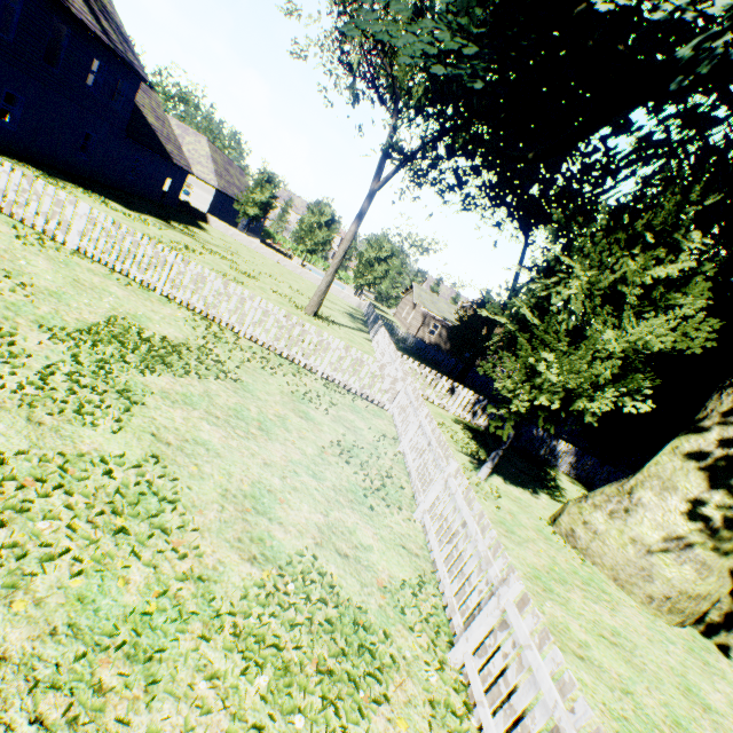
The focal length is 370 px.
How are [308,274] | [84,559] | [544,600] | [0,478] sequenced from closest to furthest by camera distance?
[84,559] → [0,478] → [544,600] → [308,274]

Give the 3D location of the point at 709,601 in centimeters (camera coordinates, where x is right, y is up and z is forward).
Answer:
(746, -512, 797)

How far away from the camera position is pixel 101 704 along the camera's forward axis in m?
2.40

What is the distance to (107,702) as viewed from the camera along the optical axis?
2459mm

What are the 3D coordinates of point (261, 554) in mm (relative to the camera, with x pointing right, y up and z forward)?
(-1194, -2147, 4176)

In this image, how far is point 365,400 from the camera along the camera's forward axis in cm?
1137

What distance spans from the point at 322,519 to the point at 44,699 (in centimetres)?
327

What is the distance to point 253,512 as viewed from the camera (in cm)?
470

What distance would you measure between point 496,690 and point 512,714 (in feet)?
0.87

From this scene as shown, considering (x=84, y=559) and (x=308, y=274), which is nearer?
(x=84, y=559)

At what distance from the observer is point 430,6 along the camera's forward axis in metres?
13.0

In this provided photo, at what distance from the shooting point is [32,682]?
2.37 meters

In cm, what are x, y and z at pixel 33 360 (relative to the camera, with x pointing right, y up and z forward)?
(-467, 9, 514)

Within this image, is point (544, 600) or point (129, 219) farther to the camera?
point (129, 219)

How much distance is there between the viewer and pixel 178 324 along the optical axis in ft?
29.6

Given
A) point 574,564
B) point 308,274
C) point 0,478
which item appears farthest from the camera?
point 308,274

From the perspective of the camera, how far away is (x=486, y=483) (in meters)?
10.2

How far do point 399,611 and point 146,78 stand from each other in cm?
3106

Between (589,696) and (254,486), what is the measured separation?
5.25 metres

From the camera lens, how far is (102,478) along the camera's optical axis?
4000 mm

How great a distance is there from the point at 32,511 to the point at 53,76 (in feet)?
79.3

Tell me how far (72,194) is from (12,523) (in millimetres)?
18632
